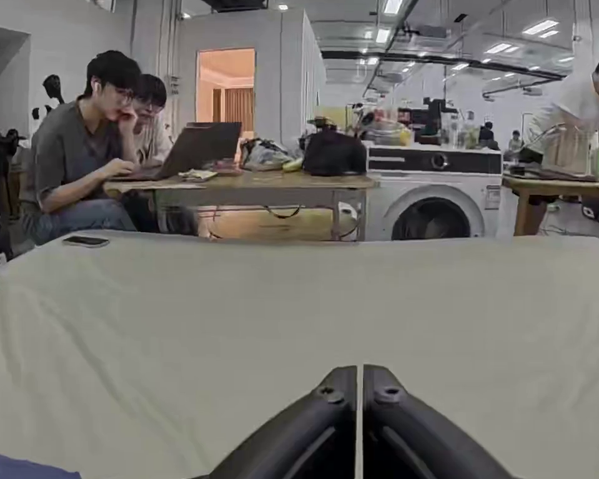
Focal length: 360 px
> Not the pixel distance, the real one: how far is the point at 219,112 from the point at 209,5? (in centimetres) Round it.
approximately 195 centimetres
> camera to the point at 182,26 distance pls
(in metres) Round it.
approximately 5.46 metres
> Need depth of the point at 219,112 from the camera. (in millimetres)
approximately 6160 millimetres
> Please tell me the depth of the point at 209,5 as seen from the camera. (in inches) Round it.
approximately 201 inches
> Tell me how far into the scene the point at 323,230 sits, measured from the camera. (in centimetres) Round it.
approximately 153 centimetres
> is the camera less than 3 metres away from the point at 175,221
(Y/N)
Y
